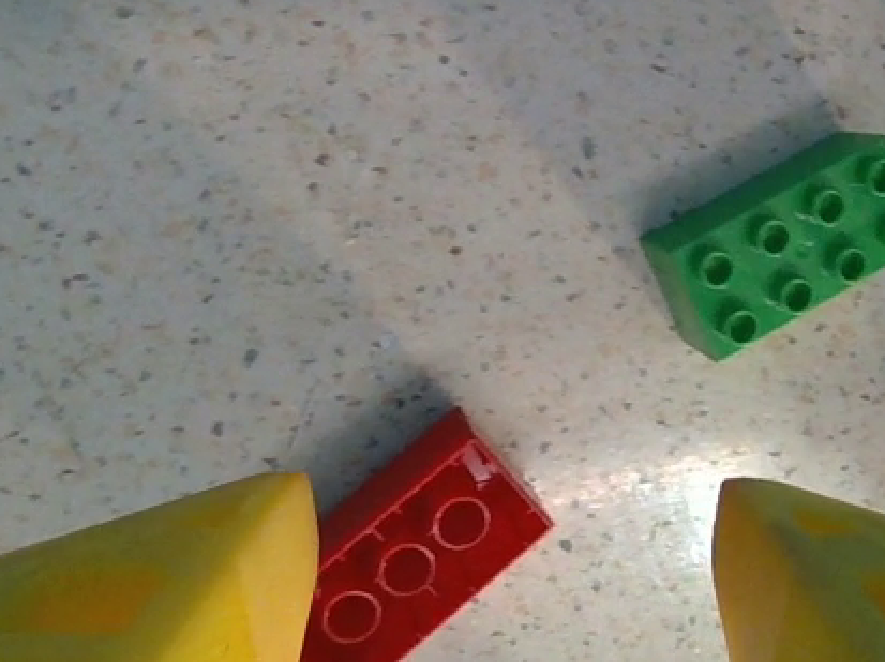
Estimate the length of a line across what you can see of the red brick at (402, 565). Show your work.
Physical size ≈ 3.6 cm
Opposite edges: (346, 500), (448, 618)
Apparent size = √((448 - 346)² + (618 - 500)²) = 156 px
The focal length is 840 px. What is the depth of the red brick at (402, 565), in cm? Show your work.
Depth = focal length × physical size / apparent size = 840 × 3.6 / 156 = 19.4 cm
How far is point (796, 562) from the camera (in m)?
0.07
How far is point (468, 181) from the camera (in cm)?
20.1
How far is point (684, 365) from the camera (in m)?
0.22
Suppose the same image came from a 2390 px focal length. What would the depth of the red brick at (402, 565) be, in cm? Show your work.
Depth = focal length × physical size / apparent size = 2390 × 3.6 / 156 = 55.2 cm
